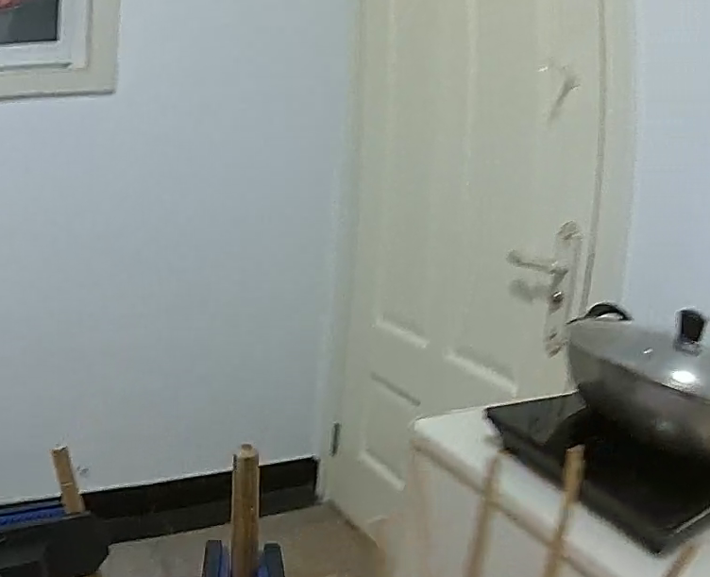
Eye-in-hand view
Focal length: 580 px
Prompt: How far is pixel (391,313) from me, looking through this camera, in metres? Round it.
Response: It's roughly 1.58 m from the lens.

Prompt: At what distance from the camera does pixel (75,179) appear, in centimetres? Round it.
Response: Looks like 138 cm.

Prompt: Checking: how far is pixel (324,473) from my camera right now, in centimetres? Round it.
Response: Looks like 189 cm.

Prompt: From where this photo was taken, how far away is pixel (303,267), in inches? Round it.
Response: I'd estimate 69 in.

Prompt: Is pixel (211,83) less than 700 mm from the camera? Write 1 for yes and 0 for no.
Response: 0

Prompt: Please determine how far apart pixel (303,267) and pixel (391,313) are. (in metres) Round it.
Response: I'd say 0.33 m.

